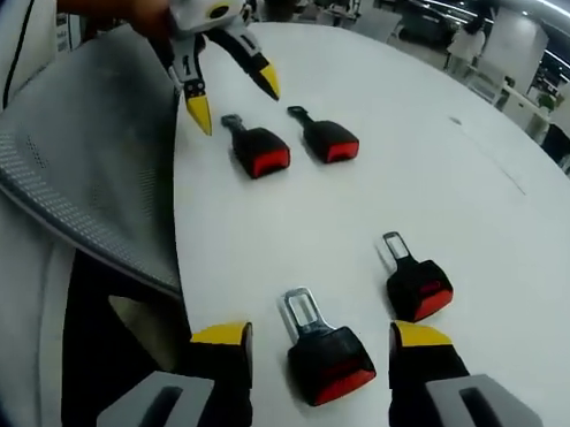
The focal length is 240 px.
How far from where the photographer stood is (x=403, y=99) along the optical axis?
49.9 centimetres

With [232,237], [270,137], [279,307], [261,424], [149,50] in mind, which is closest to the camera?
[261,424]

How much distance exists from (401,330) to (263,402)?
4.56 inches

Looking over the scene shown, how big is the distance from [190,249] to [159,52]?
0.787 feet

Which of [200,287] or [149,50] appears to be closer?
[200,287]

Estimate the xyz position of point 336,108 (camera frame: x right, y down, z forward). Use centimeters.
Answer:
(9.3, -19.9, 42.2)

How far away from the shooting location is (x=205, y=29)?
20.7 cm

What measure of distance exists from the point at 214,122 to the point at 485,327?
0.455 metres

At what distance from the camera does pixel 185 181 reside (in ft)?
0.876

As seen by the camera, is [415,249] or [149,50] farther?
[149,50]

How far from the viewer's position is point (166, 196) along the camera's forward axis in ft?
0.829

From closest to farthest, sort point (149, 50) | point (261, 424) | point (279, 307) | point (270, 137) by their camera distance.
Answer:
point (261, 424)
point (279, 307)
point (270, 137)
point (149, 50)

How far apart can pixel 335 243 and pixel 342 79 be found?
1.533 feet

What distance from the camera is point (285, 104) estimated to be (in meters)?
0.418

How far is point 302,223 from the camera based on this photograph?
23.9 centimetres

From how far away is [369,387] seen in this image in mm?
139

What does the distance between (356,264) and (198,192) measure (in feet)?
0.591

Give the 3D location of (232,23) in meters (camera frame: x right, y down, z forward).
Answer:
(-0.068, -0.220, 0.215)

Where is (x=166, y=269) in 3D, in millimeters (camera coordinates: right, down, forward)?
(-106, 48, 194)

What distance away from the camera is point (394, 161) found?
0.333 metres

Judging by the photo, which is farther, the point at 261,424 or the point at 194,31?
the point at 194,31

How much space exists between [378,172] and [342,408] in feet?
0.921

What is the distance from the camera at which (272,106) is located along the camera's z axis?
411 mm
